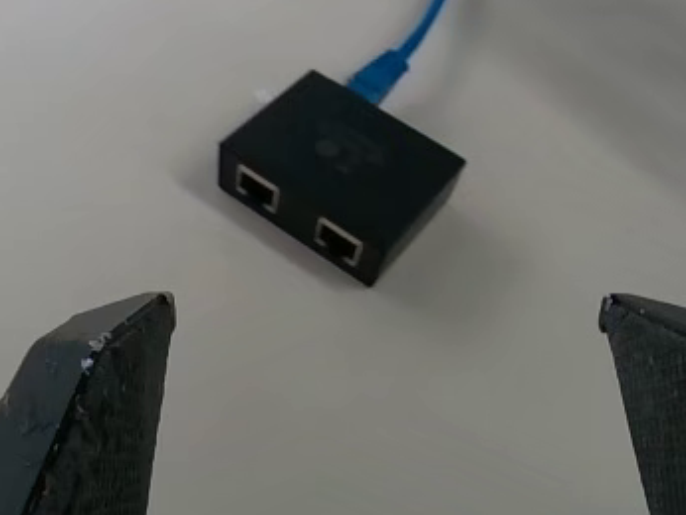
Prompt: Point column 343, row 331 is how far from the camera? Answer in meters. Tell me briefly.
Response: Close to 0.195 metres.

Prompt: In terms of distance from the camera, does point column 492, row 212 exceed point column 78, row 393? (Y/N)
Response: Y

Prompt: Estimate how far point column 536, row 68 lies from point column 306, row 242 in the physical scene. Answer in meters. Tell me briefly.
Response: About 0.113 metres apart.

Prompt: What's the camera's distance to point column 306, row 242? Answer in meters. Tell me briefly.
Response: Point column 306, row 242 sits about 0.209 metres away.

